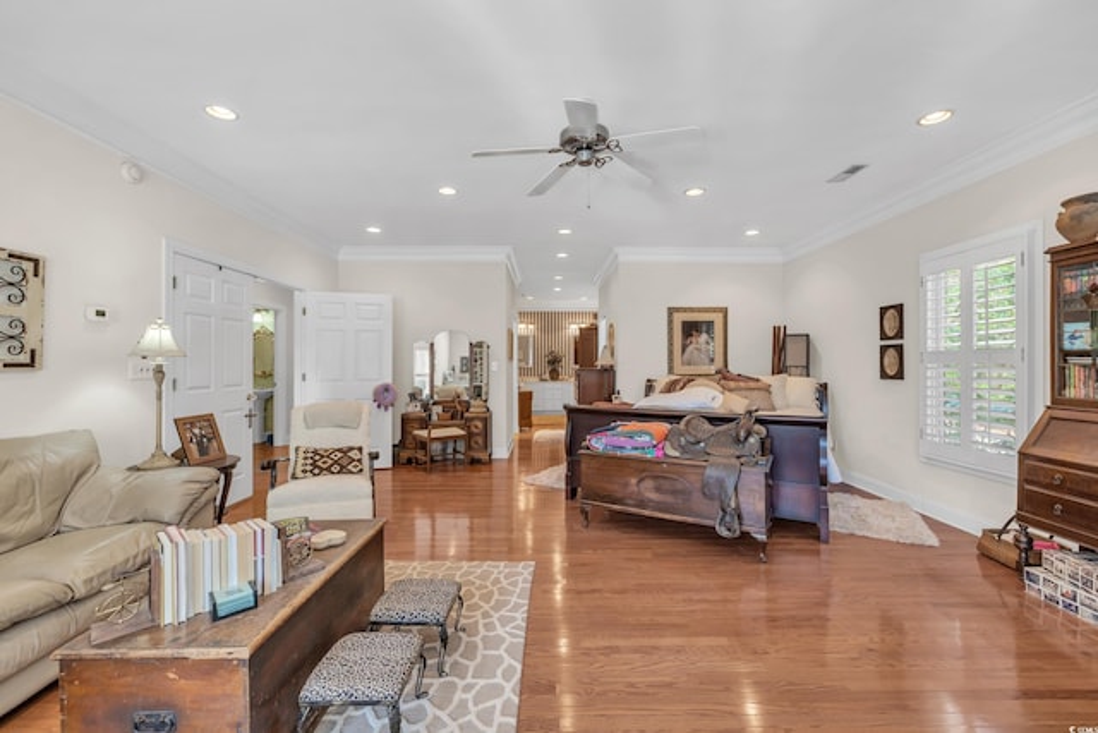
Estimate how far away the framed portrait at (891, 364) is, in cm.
449.2
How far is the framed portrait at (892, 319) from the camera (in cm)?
449.8
